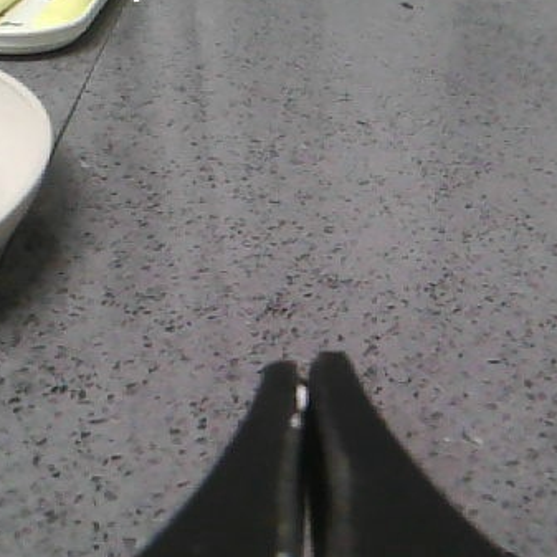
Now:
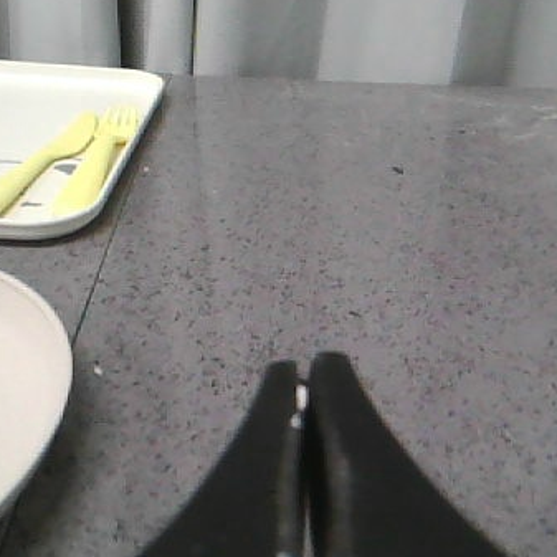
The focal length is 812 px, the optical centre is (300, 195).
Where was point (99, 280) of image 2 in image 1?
[86, 90]
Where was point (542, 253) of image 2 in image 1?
out of view
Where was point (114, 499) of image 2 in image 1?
[102, 273]
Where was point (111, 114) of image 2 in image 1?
out of view
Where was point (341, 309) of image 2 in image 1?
[348, 119]
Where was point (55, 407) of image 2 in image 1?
[33, 172]
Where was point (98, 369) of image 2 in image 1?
[84, 163]
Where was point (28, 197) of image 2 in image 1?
[8, 18]
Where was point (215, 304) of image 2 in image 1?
[211, 113]
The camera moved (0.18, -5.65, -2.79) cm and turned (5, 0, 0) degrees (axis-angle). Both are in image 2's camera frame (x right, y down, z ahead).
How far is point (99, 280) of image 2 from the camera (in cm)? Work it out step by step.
Same point in image 1: (86, 90)
Lens distortion: small
Without the rotation = (86, 90) rotated by (-5, 0, 0) degrees = (88, 161)
Disparity in y = 161 - 280 = -119 px
Pixels from centre = 161 - 195 = -34 px
Depth = (focal length · move down - pixels from centre · move ahead) / disparity = (812 · (-5.65) - (-34) · (-2.79)) / (-119) = (-4587.8 - 94.86) / (-119) = -4682.66 / (-119) = 39.4 cm
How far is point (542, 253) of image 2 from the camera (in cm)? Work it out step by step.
Same point in image 1: out of view, so can't triangulate
Depth ≈ 44.6 cm
